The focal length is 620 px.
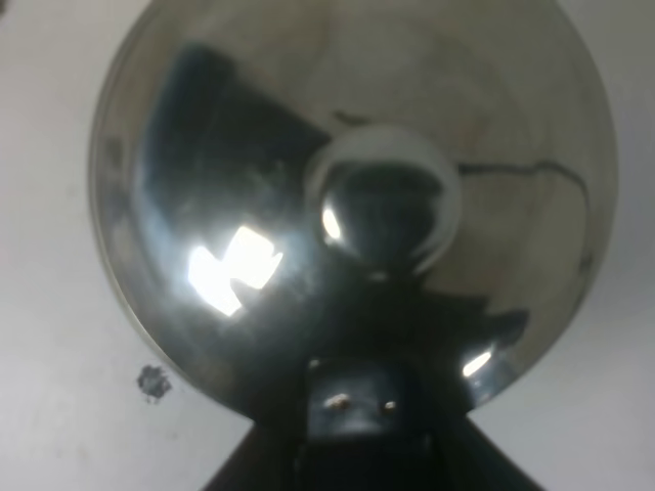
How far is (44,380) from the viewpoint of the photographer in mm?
181

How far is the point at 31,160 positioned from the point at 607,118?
161 mm

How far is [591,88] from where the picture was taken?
0.178 meters

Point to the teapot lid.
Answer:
(257, 153)

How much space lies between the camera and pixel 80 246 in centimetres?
17.6

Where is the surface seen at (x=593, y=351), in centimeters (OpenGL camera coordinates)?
(7.9, -3.1, -18.9)

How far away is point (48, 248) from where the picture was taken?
0.176m

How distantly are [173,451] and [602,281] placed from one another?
0.448ft

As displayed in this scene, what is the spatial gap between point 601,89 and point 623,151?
0.020m

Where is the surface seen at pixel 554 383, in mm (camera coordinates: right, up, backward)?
(67, -41, -190)

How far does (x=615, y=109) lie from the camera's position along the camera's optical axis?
18.1 centimetres

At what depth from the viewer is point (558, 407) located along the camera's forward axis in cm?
19.1

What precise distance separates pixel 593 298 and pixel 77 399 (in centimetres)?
15.4

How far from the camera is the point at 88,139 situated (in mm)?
171

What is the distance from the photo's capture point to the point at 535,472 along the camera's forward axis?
7.59 inches
